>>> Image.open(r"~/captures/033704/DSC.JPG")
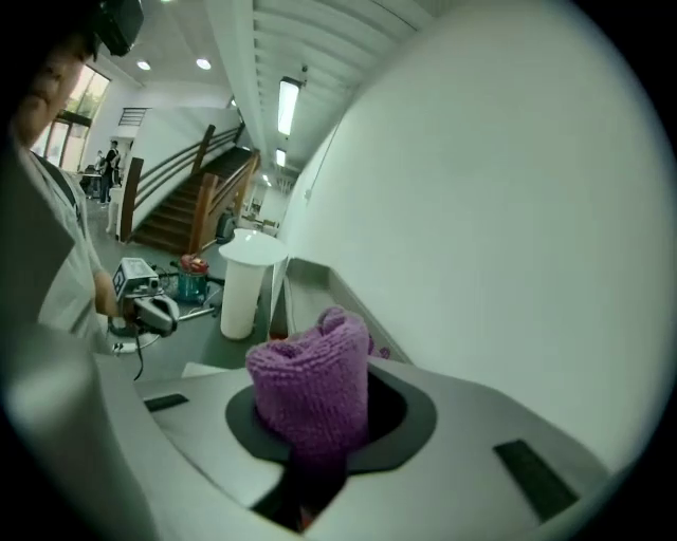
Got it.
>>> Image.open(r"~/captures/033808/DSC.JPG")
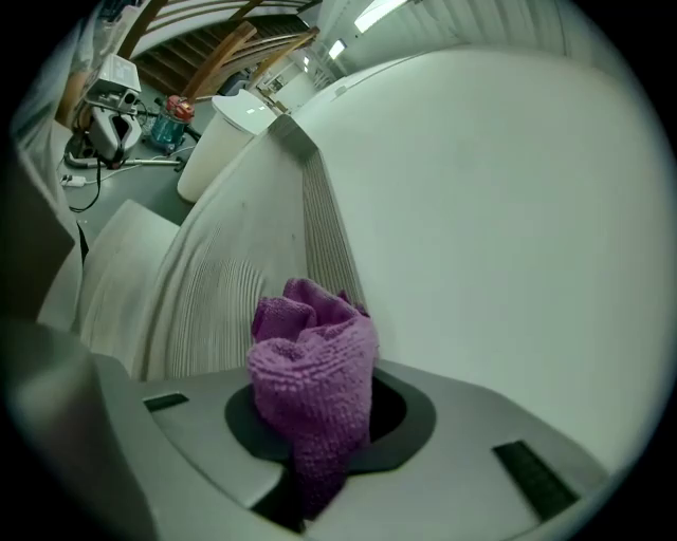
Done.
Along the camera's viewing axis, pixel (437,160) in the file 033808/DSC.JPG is 0.163 m out.
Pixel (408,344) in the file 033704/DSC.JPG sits 0.209 m from the camera.
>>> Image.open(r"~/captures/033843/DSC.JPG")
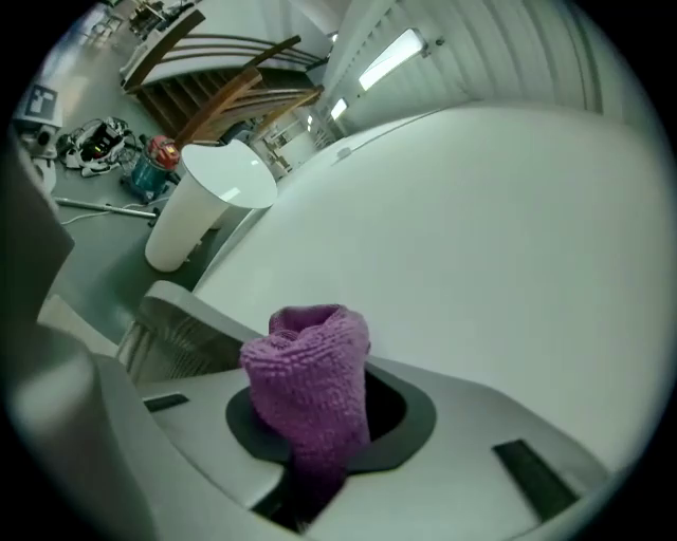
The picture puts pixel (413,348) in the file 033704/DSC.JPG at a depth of 0.201 m.
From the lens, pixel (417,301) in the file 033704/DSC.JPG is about 0.221 m away.
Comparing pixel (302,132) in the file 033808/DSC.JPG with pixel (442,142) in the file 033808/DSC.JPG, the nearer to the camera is pixel (442,142) in the file 033808/DSC.JPG.
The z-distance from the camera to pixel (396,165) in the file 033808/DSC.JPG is 0.201 m.
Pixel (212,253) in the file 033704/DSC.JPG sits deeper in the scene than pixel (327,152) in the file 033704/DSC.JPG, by 1.159 m.
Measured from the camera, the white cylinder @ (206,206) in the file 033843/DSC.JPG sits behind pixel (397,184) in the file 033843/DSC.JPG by 0.302 m.
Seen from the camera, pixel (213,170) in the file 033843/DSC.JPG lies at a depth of 0.570 m.
